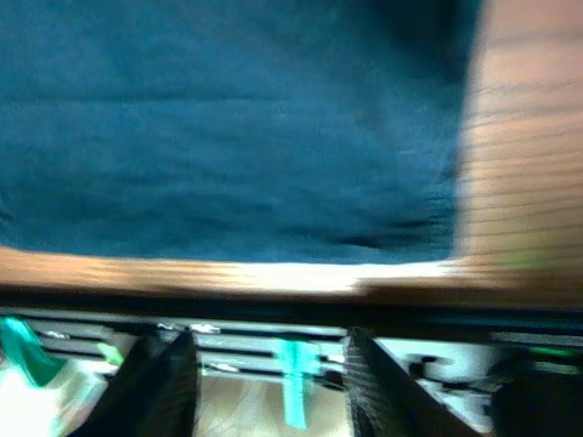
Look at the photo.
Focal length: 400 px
<question>Does the end effector need a leftward or rightward shift to align with the navy fabric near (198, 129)? Format: JSON</question>
<answer>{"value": "left"}</answer>
<question>How much farther forward along the gripper's pointing direction is the navy fabric than the fingertips, in centimetres? Format: JSON</question>
<answer>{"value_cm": 12.1}</answer>
<question>Give the vertical distance between the gripper's pointing direction and the navy fabric in the hand-mounted camera view. Give it in centimetres. Format: JSON Use signs: + is down.</question>
<answer>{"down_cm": -3.0}</answer>
